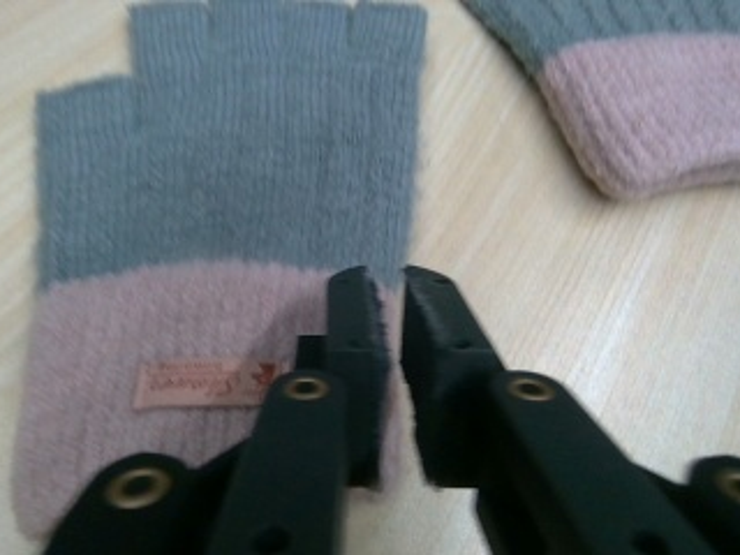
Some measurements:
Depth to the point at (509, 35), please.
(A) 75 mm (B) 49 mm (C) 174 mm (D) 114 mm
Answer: C
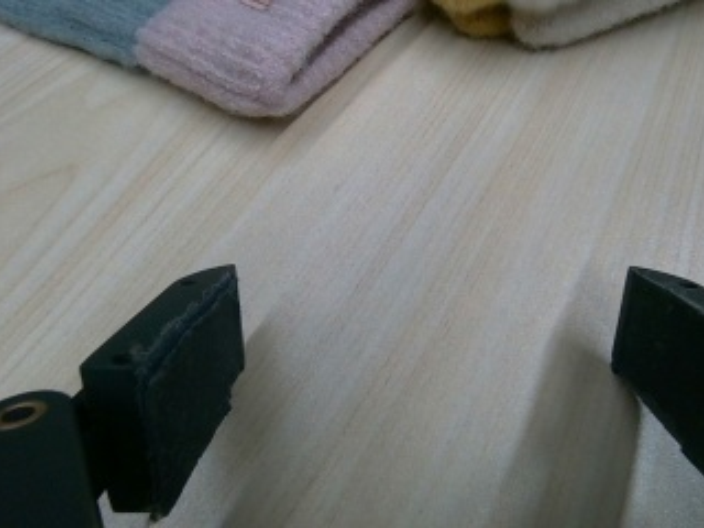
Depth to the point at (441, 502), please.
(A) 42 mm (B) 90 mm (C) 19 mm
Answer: B
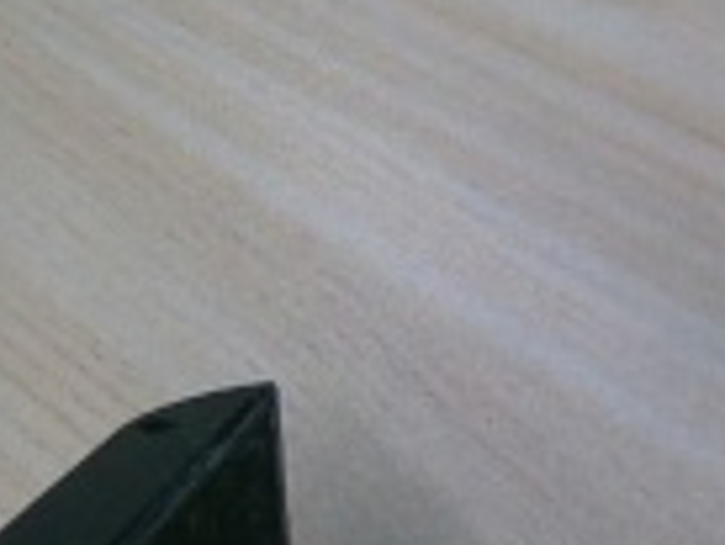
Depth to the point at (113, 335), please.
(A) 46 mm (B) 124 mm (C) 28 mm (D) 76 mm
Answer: B
